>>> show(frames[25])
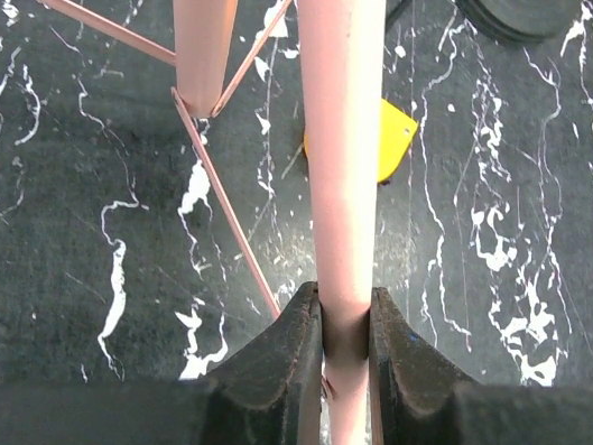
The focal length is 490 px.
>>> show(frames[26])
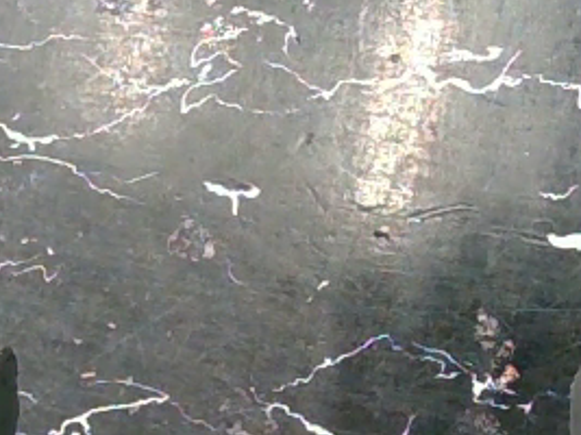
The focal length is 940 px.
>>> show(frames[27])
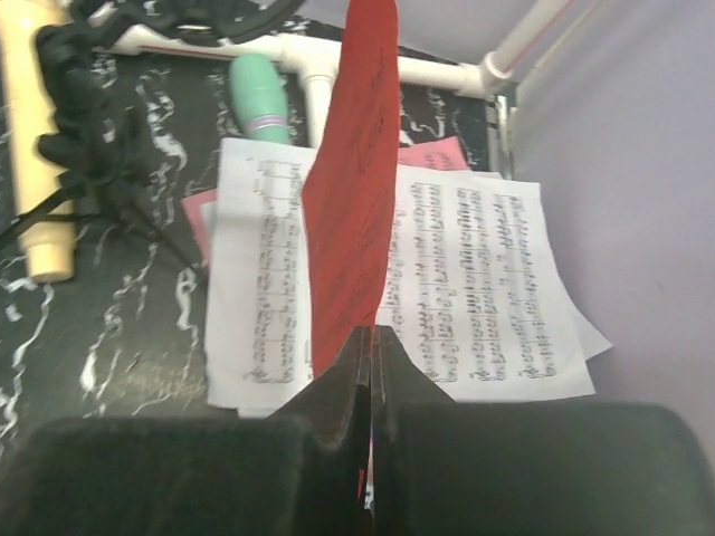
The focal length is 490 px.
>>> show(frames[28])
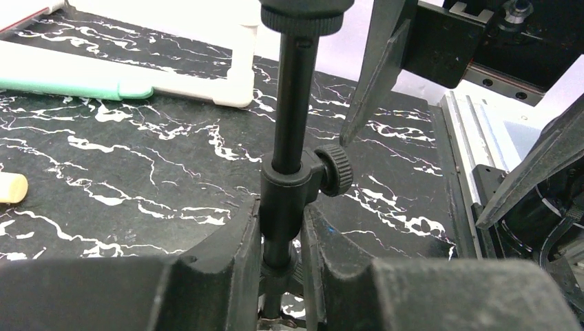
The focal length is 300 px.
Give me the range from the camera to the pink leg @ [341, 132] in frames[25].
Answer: I'd estimate 3.5 inches.
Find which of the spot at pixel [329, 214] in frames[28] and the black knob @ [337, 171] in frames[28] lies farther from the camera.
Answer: Probably the spot at pixel [329, 214] in frames[28].
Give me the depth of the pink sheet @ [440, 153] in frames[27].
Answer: It's 19.7 inches away.
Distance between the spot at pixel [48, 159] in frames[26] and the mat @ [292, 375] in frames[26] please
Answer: About 3.8 inches.
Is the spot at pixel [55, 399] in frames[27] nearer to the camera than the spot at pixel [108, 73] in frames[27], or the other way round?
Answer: The spot at pixel [55, 399] in frames[27] sits closer.
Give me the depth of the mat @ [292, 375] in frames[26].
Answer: Roughly 10.3 inches.
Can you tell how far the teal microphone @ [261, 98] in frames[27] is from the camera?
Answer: 16.1 inches or so.
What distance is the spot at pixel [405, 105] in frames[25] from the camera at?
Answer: Estimated at 11.9 inches.
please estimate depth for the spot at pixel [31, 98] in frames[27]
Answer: About 13.8 inches.
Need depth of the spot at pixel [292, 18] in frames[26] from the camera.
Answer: About 10.1 inches.
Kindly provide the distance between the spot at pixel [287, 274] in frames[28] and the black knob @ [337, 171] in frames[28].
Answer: Looks like 2.0 inches.
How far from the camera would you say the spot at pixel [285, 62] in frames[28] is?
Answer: The spot at pixel [285, 62] in frames[28] sits about 3.3 inches away.
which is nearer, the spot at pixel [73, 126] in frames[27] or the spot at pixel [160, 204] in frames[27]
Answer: The spot at pixel [73, 126] in frames[27] is the nearer one.
